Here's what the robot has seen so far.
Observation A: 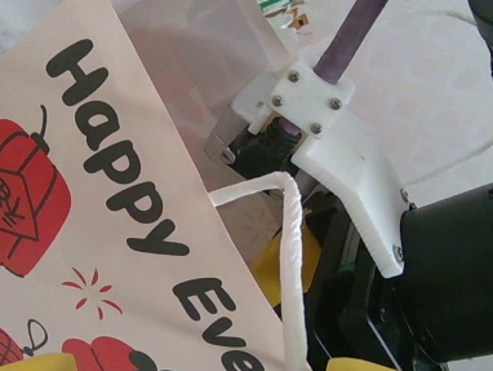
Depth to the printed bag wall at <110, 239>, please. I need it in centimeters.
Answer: 16.0 cm
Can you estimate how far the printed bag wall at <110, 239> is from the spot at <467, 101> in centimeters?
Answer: 56.0 cm
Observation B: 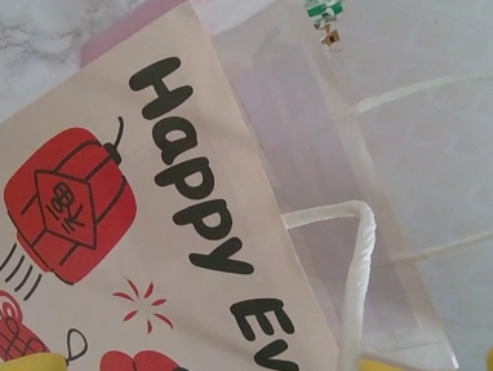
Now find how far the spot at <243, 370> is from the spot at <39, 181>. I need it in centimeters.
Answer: 9.6 cm
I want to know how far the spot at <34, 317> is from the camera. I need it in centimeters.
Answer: 19.8 cm
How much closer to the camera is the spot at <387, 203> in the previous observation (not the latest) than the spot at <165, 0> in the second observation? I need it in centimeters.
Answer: 26.2 cm
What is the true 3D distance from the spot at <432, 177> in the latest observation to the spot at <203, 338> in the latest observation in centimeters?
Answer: 54.8 cm
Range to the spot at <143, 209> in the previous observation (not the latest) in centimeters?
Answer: 15.1 cm
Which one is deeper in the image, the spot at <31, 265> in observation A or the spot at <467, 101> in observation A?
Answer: the spot at <467, 101> in observation A
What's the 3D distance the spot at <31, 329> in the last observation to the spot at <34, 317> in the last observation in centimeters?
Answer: 0.8 cm
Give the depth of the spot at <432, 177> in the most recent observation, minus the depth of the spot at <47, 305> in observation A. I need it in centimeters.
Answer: 47.0 cm
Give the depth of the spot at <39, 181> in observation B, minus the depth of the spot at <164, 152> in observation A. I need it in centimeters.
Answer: 2.9 cm
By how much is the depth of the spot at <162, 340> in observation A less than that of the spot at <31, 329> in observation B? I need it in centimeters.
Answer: 3.2 cm
